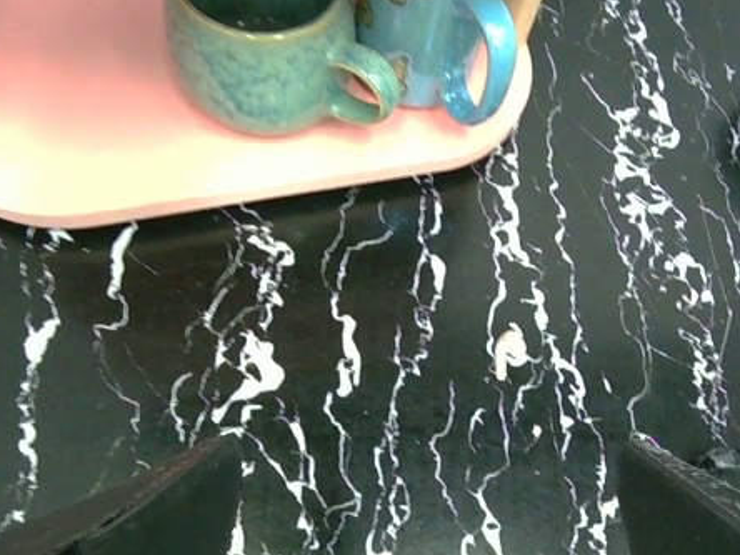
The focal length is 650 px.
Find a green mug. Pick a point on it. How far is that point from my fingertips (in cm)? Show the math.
Where the fingertips would meet: at (427, 447), depth ~ 14.9 cm
Green mug: at (264, 49), depth ~ 33.2 cm
Forward = object depth - fingertip depth = 33.2 - 14.9 = 18.3 cm
Right of the fingertips ~ -8.6 cm
Down from the fingertips ~ -18.0 cm
Straight-line distance = sqrt(forward**2 + right**2 + down**2) = sqrt(18.3**2 + (-8.6)**2 + (-18.0)**2) = 27.1 cm
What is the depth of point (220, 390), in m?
0.381
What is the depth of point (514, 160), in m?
0.470
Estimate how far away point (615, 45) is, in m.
0.525
